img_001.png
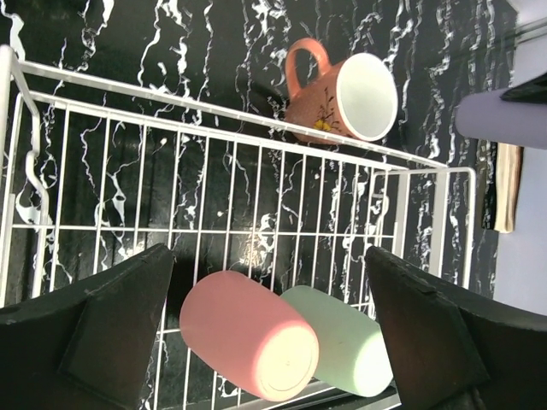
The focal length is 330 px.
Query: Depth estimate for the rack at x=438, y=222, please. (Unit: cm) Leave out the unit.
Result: 37.9
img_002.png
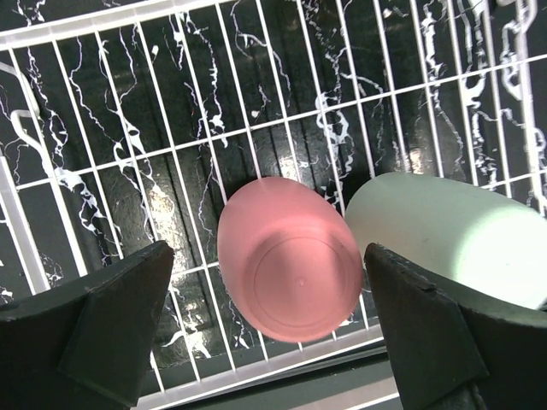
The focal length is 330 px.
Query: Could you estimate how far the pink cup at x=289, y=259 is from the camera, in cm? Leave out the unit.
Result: 12.8
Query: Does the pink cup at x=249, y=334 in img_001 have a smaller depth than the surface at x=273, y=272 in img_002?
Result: no
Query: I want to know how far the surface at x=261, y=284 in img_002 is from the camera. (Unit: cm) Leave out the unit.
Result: 12.9
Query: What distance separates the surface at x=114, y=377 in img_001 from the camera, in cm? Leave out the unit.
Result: 9.4
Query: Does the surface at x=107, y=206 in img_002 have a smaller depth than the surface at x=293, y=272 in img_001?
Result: yes
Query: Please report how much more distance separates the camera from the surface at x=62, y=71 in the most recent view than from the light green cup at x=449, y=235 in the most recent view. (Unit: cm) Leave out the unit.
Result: 10.8
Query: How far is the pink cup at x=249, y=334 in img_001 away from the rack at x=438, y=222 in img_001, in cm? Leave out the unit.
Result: 27.1
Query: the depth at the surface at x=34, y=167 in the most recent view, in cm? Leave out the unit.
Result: 25.5
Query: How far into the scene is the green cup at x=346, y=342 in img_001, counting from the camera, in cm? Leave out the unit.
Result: 25.6
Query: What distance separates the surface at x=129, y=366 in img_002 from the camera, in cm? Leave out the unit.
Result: 10.8
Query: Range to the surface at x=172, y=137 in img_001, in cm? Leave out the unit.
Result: 31.6
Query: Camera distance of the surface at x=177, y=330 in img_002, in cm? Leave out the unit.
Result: 28.2
